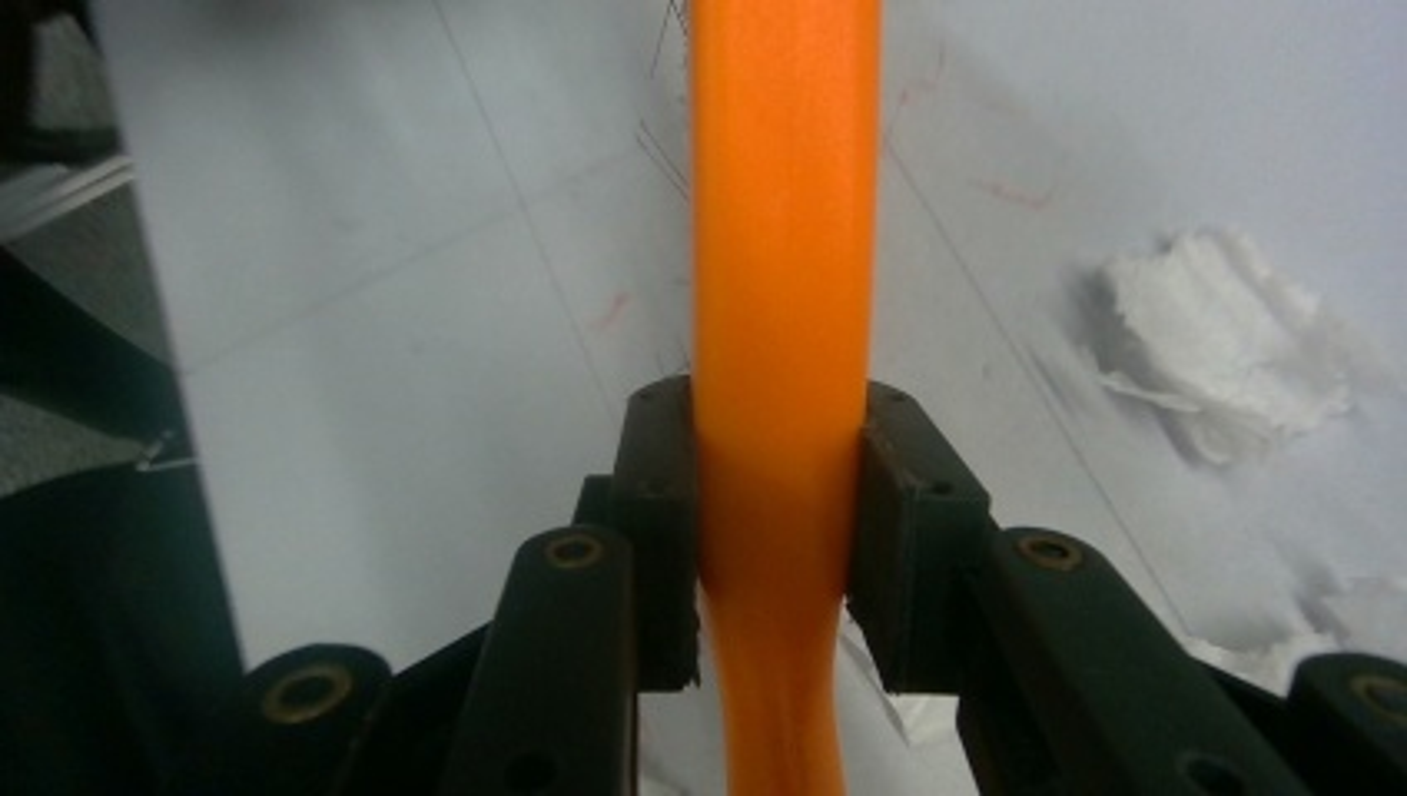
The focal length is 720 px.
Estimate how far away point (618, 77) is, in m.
0.200
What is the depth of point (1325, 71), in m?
0.171
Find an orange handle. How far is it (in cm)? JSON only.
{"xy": [784, 51], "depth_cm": 7.8}
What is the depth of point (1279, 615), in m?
0.145
